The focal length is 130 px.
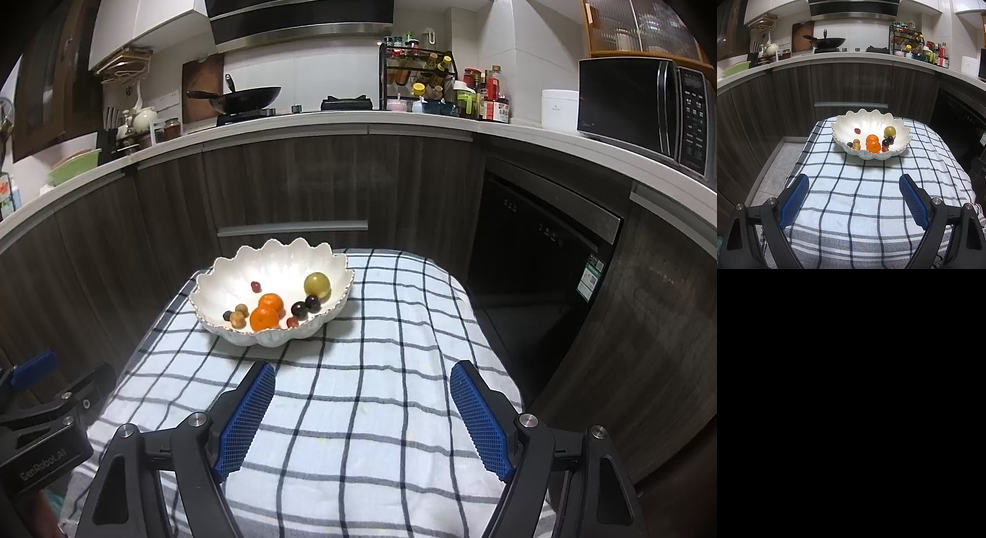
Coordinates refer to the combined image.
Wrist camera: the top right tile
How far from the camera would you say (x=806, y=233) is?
0.195 meters

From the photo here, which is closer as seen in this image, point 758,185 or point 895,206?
point 895,206

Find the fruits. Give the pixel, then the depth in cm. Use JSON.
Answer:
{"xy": [873, 146], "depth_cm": 38.6}

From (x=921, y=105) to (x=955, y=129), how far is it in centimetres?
37.4

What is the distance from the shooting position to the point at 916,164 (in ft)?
1.212

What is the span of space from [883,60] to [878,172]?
0.755m

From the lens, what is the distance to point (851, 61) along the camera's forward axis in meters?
0.772

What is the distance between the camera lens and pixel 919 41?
0.865 meters

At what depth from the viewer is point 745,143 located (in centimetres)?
62.6

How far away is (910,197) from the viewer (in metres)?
0.082

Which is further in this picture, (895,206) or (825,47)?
(825,47)

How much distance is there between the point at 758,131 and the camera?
761 millimetres

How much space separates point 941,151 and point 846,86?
745 mm

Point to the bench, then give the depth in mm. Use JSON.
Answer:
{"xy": [855, 196], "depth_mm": 284}

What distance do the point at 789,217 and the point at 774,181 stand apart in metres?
1.005

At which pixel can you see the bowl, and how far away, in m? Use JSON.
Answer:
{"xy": [847, 124], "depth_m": 0.512}

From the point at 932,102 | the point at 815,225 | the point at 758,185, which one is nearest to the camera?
the point at 815,225

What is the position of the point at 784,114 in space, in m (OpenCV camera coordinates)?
(-0.604, -0.185, 1.028)

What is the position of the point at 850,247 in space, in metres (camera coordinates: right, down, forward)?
(-0.004, 0.222, 0.176)

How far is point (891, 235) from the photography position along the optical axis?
0.637 feet
